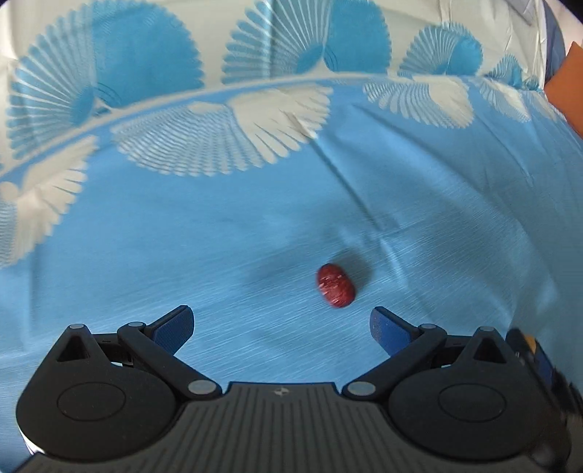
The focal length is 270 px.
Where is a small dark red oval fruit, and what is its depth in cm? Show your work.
Location: (337, 288)
Opposite edges: (322, 266), (348, 305)
Size in pixels = √((348 - 322)² + (305 - 266)²) = 47 px
Physical size ≈ 3.2 cm
Distance = focal length × physical size / size in pixels = 270 × 3.2 / 47 = 18.4 cm
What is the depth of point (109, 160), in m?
0.243
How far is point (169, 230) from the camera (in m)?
0.206
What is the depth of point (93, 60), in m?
0.196
